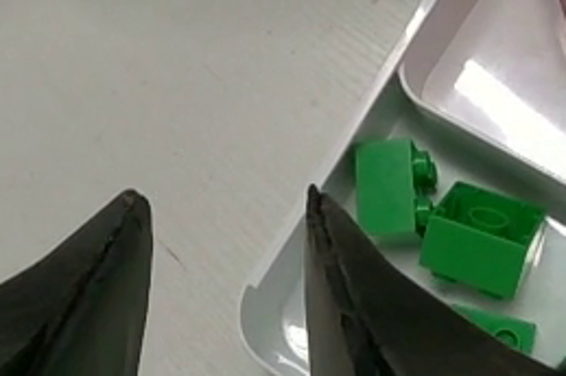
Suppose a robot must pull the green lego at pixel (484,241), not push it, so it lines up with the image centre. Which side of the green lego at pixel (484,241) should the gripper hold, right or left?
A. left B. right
A
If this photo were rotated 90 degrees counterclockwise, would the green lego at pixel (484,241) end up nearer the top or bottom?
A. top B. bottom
A
